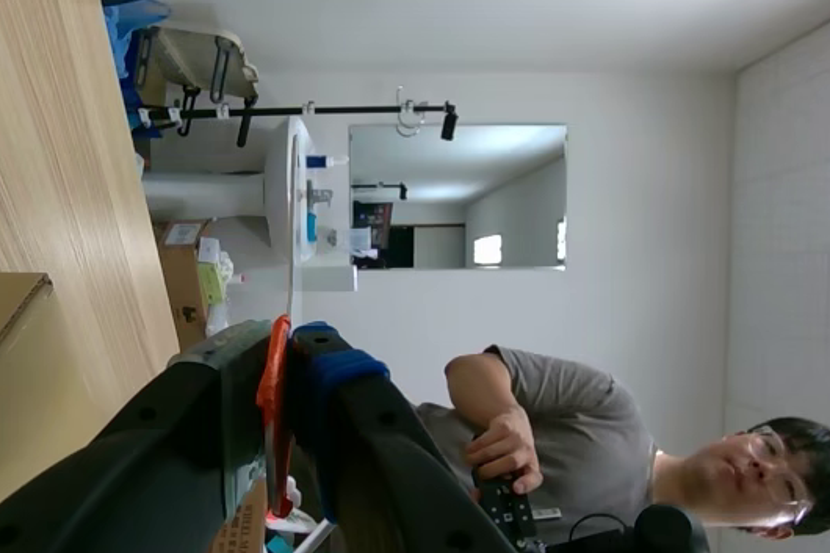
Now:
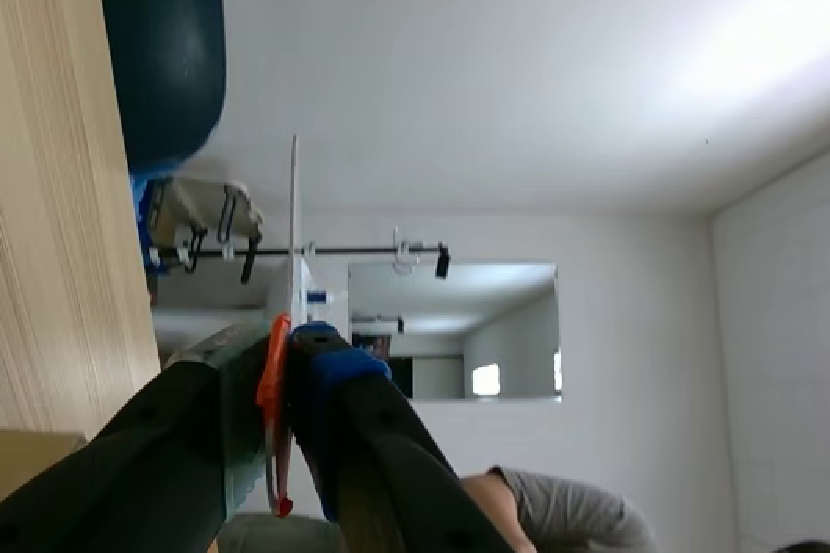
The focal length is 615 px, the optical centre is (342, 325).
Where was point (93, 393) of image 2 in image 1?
[78, 252]
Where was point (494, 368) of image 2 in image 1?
[496, 239]
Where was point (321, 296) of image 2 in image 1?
[321, 161]
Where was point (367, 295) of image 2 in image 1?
[368, 160]
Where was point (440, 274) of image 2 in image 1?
[446, 137]
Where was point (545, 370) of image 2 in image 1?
[549, 239]
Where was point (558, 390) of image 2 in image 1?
[561, 259]
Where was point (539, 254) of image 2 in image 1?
[550, 116]
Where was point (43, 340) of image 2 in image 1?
[16, 191]
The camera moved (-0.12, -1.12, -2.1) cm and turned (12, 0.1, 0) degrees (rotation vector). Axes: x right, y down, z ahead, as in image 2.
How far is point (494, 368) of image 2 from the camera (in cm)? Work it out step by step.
Same point in image 1: (496, 239)
Lens distortion: small
Without the rotation = (496, 239) rotated by (-12, -0.1, 0) degrees = (494, 368)
Shift in x = 494 − 494 = 0 px, too small to triangulate
Depth ≈ 290.3 cm
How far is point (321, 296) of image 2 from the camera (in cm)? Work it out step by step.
Same point in image 1: (321, 161)
Lens distortion: small
Without the rotation = (321, 161) rotated by (-12, -0.1, 0) degrees = (321, 294)
Shift in y = 294 − 296 = -2 px, too small to triangulate
Depth ≈ 249.9 cm
